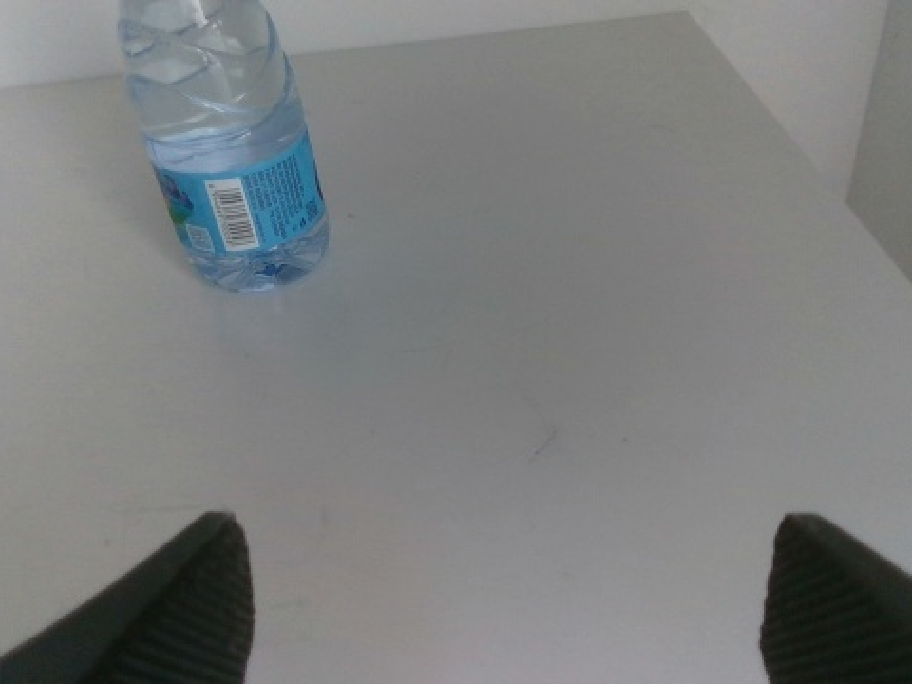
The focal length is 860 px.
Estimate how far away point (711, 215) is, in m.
0.405
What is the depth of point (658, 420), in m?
0.302
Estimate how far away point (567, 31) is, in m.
0.614
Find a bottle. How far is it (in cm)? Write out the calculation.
Position in the image: (228, 162)
Opposite edges: (151, 156), (304, 114)
Apparent size = sqrt((304 - 151)^2 + (156 - 114)^2) = 159 px
Physical size: about 6.4 cm
Depth = focal length * physical size / apparent size = 860 * 6.4 / 159 = 34.6 cm
